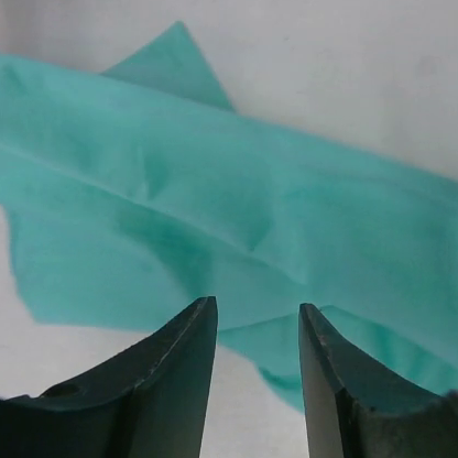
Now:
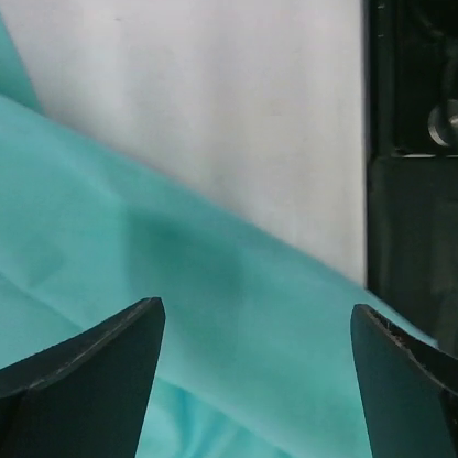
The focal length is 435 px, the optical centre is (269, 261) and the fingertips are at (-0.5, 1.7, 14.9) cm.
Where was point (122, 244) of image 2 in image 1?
[314, 204]
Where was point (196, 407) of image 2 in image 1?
[399, 345]
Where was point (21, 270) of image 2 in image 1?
[241, 238]
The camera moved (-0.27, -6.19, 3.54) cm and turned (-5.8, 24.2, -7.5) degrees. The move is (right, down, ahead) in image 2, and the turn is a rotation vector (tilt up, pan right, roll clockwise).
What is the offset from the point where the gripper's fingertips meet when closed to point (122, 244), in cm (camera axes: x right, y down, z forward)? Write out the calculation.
Same point in image 1: (314, 204)
Lens distortion: small
With the camera's turn undone = (314, 204) rotated by (5.8, -24.2, 7.5) degrees = (136, 149)
Parallax in y = 149 - 244 = -95 px
Pixels from centre = 149 - 261 = -112 px
Depth = (focal length × move down - pixels from centre × move ahead) / parallax = (435 × (-6.19) - (-112) × 3.54) / (-95) = (-2692.65 - (-396.48)) / (-95) = -2296.17 / (-95) = 24.2 cm
Right of the camera = (x - centre x) × depth / focal length = (122 - 269) × 24.2 / 435 = -8.2 cm
Down from the camera = (y - centre y) × depth / focal length = (244 - 261) × 24.2 / 435 = -0.9 cm
Offset = (right, down, depth) - fingertips = (-8.2, -0.9, 24.2) - (-0.5, 1.7, 14.9) = (-7.7, -2.6, 9.3) cm
Is that point where the fingertips would close? no
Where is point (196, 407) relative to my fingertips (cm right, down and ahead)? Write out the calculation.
Same point in image 1: (399, 345)
Lens distortion: small
With the camera's turn undone = (399, 345) rotated by (5.8, -24.2, 7.5) degrees = (202, 301)
Parallax in y = 301 - 407 = -106 px
Pixels from centre = 301 - 261 = 40 px
Depth = (focal length × move down - pixels from centre × move ahead) / parallax = (435 × (-6.19) - 40 × 3.54) / (-106) = (-2692.65 - 141.6) / (-106) = -2834.25 / (-106) = 26.7 cm
Right of the camera = (x - centre x) × depth / focal length = (196 - 269) × 26.7 / 435 = -4.5 cm
Down from the camera = (y - centre y) × depth / focal length = (407 - 261) × 26.7 / 435 = 9.0 cm
Offset = (right, down, depth) - fingertips = (-4.5, 9.0, 26.7) - (-0.5, 1.7, 14.9) = (-4.0, 7.3, 11.8) cm
Is that point where the fingertips would close? no
